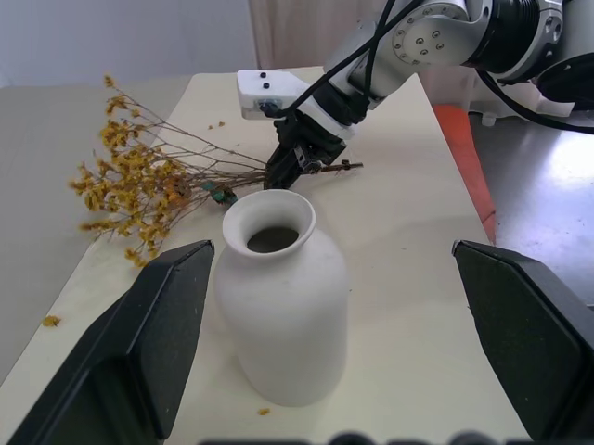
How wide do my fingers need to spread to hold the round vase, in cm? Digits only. 6.9
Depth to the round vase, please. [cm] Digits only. 17.8
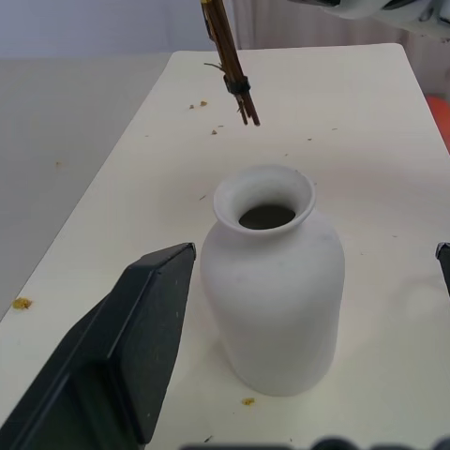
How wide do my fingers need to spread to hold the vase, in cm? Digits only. 7.0
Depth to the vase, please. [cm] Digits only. 16.6
